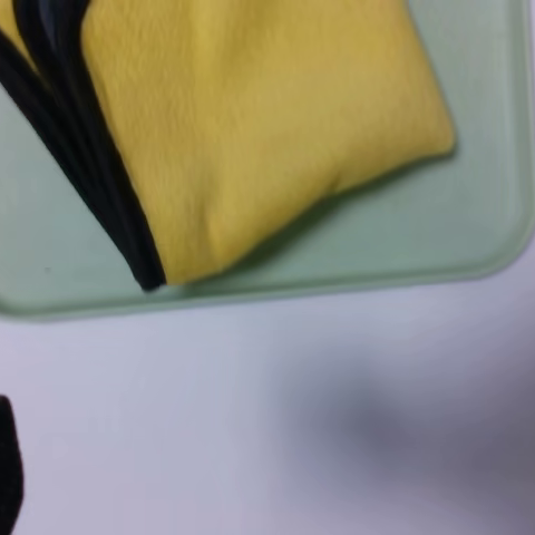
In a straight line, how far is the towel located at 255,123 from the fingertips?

Around 0.169 meters.

